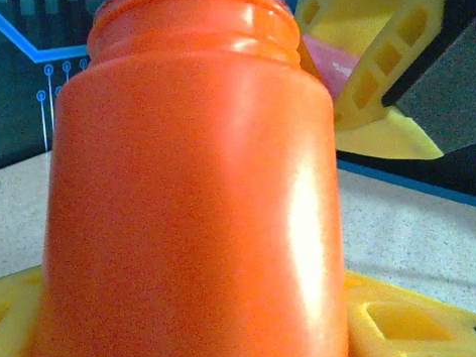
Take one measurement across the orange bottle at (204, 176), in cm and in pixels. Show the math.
Physical span ≈ 4.6 cm
Endpoints: (51, 176), (337, 176)
Span in the image = 337 − 51 = 286 px
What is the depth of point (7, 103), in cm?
58.0
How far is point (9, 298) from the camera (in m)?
0.068
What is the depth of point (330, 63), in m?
0.154
